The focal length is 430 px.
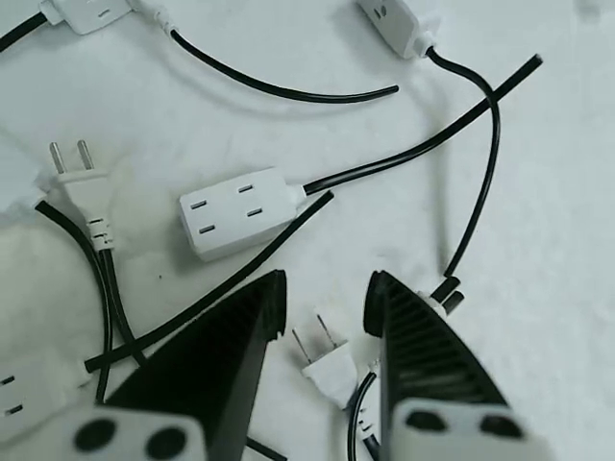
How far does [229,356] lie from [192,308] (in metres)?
0.101

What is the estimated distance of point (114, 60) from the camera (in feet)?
0.759

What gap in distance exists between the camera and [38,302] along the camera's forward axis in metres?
0.195

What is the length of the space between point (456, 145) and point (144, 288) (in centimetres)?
16.7

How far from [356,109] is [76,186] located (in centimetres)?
13.9

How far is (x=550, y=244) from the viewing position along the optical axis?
20.8 centimetres

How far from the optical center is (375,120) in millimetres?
225

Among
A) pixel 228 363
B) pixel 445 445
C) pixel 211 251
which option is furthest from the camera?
pixel 211 251

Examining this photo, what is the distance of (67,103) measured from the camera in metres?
0.224

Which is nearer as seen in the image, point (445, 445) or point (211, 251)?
point (445, 445)

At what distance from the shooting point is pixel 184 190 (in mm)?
212

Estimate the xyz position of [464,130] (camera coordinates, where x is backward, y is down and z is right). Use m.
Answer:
(-0.224, -0.052, 0.076)

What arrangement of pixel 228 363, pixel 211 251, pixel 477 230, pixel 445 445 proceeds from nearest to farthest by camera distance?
pixel 445 445 → pixel 228 363 → pixel 211 251 → pixel 477 230

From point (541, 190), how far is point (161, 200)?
18.6 centimetres

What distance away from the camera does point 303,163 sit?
21.7 cm

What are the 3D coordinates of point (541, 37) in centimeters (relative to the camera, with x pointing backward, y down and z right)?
(-24.1, -10.7, 12.4)

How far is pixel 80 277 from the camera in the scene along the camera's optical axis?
19.9 centimetres

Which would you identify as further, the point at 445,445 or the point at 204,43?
the point at 204,43

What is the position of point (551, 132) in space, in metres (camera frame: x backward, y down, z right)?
(-0.225, -0.051, 0.120)

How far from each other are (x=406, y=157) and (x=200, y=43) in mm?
128

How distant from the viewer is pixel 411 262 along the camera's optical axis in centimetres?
20.4

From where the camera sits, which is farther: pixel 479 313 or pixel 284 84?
pixel 284 84

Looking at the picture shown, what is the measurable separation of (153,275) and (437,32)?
197 millimetres
